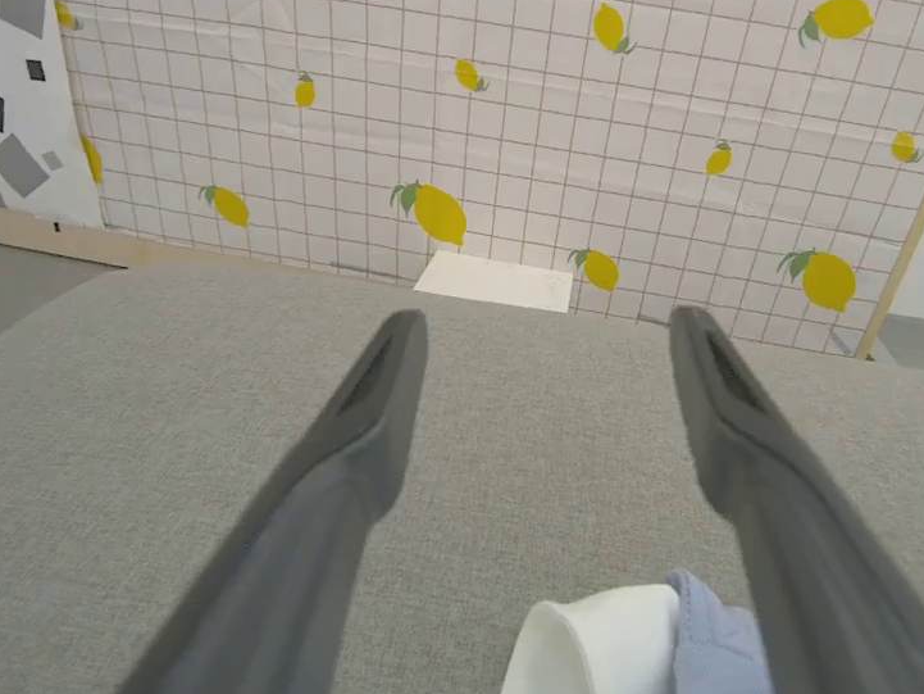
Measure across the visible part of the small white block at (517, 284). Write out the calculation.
Actual size ≈ 21.6 cm
Endpoints: (424, 269), (570, 294)
Apparent size = √((570 − 424)² + (294 − 269)²) = 148 px
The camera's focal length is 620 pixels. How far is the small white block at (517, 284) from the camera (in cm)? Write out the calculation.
Distance from the camera = focal length × actual size ÷ apparent size = 620 × 21.6 ÷ 148 = 90.5 cm
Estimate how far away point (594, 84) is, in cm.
81.9
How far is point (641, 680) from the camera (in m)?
0.20
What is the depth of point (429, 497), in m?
0.28
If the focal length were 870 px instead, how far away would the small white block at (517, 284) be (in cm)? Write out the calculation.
Distance from the camera = focal length × actual size ÷ apparent size = 870 × 21.6 ÷ 148 = 127.0 cm
